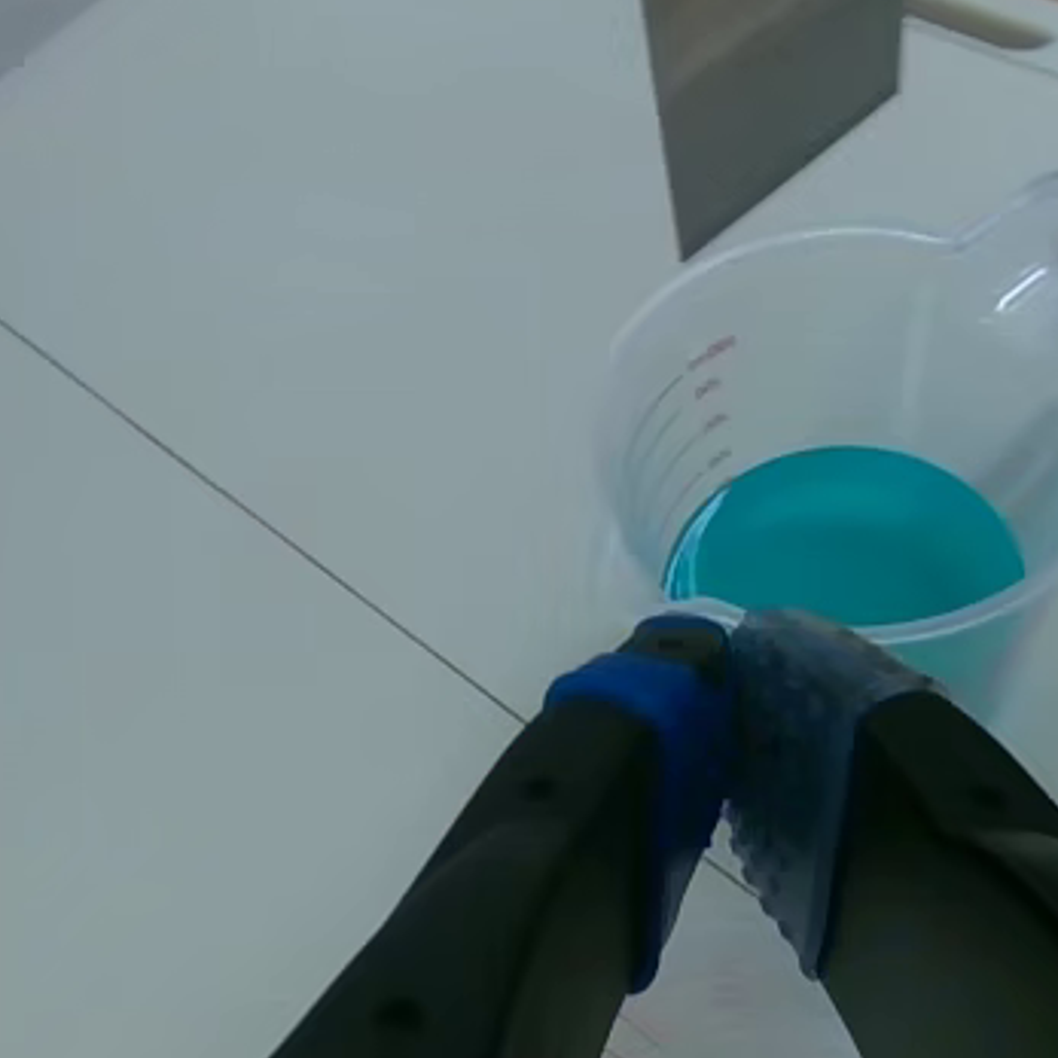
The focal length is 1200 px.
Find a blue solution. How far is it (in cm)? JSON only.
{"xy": [849, 535], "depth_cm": 26.7}
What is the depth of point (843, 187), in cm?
37.1
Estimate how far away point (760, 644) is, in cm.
12.2
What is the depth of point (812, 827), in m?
0.112
